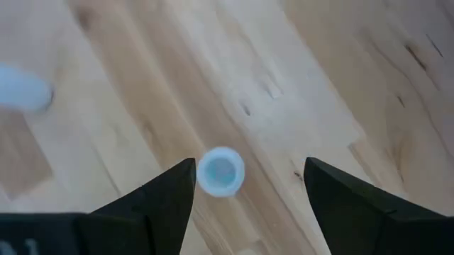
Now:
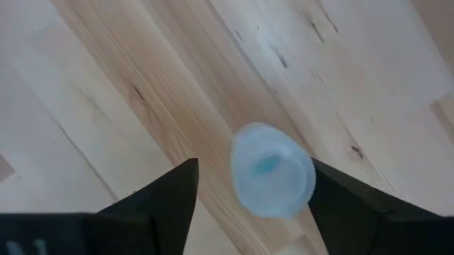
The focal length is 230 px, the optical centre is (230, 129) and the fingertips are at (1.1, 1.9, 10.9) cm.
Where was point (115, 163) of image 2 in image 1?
[127, 175]
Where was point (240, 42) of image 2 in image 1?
[219, 98]
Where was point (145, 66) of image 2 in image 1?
[155, 109]
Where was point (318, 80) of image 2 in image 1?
[271, 125]
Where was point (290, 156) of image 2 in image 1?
[232, 159]
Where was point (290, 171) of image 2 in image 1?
[230, 169]
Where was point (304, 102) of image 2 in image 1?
[261, 140]
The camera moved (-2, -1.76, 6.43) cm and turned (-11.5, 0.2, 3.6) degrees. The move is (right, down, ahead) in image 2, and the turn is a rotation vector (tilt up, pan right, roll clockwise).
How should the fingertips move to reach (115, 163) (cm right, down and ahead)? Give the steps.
Match in image 1: (127, 175)
Lens distortion: small
With the camera's turn undone = (127, 175) rotated by (11.5, -0.2, -3.6) degrees = (130, 135)
Shift in y = 135 - 163 = -28 px
Pixels from centre = 135 - 129 = 6 px
Depth = (focal length · move down - pixels from centre · move ahead) / shift = (230 · (-1.76) - 6 · 6.43) / (-28) = (-404.8 - 38.58) / (-28) = -443.38 / (-28) = 15.8 cm
Right of the camera = (x - centre x) · depth / focal length = (115 - 230) · 15.8 / 230 = -7.9 cm
Down from the camera = (y - centre y) · depth / focal length = (163 - 129) · 15.8 / 230 = 2.3 cm
From the fingertips = (right, down, depth) - fingertips = (-7.9, 2.3, 15.8) - (1.1, 1.9, 10.9) = (-9.0, 0.4, 4.9) cm
If I closed now, would that point be between the fingertips? no
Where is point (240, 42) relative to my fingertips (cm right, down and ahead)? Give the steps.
Match in image 1: (219, 98)
Lens distortion: small
With the camera's turn undone = (219, 98) rotated by (11.5, -0.2, -3.6) degrees = (214, 50)
Shift in x = 214 - 240 = -26 px
Pixels from centre = 214 - 230 = -16 px
Depth = (focal length · move right - pixels from centre · move ahead) / shift = (230 · (-2) - (-16) · 6.43) / (-26) = (-460 - (-102.88)) / (-26) = -357.12 / (-26) = 13.7 cm
Right of the camera = (x - centre x) · depth / focal length = (240 - 230) · 13.7 / 230 = 0.6 cm
Down from the camera = (y - centre y) · depth / focal length = (42 - 129) · 13.7 / 230 = -5.2 cm
From the fingertips = (right, down, depth) - fingertips = (0.6, -5.2, 13.7) - (1.1, 1.9, 10.9) = (-0.5, -7.1, 2.8) cm
If I closed now, would that point be between the fingertips? no
